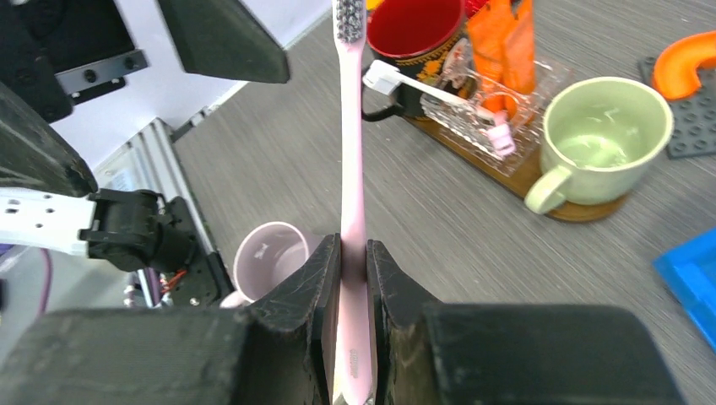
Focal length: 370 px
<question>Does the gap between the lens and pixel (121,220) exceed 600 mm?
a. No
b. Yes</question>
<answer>a. No</answer>
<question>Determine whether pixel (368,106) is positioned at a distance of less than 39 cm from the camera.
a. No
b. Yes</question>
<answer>a. No</answer>
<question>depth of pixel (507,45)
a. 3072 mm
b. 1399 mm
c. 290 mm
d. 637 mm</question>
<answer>c. 290 mm</answer>
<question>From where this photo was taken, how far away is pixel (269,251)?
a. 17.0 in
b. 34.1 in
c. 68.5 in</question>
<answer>a. 17.0 in</answer>
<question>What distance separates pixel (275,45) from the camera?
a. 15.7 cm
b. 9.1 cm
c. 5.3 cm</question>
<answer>a. 15.7 cm</answer>
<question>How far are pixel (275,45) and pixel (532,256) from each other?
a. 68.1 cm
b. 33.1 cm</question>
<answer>b. 33.1 cm</answer>
